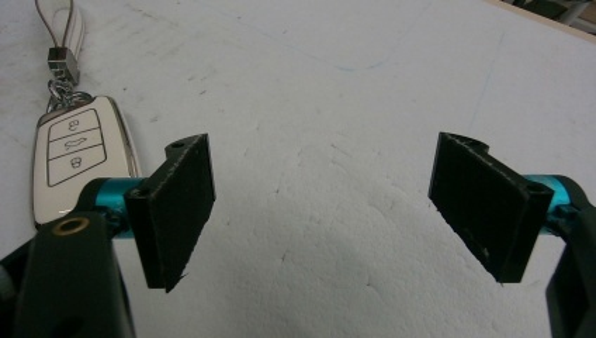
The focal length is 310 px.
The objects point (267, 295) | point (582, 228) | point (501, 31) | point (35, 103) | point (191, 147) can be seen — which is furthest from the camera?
point (501, 31)

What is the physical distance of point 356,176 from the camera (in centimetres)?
15.9

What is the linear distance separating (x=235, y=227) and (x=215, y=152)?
0.043m

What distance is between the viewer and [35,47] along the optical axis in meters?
0.189

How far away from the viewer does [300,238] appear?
13.6 centimetres

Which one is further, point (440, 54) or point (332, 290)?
point (440, 54)

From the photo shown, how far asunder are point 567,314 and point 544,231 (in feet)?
0.074

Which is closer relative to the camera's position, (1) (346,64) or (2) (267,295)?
(2) (267,295)

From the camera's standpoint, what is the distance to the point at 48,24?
19.4 cm

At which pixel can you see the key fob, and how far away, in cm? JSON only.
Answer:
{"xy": [73, 151], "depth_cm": 12.9}

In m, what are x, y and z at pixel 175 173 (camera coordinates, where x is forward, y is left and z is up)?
(0.078, 0.031, -0.001)

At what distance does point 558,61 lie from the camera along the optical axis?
0.251m

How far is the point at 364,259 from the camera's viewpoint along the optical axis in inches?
5.25

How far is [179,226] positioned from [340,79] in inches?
6.19

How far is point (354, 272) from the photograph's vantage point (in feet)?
0.425

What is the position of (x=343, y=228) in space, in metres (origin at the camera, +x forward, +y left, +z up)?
(0.141, -0.021, -0.028)

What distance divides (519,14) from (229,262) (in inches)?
13.77

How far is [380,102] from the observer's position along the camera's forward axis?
0.642 ft
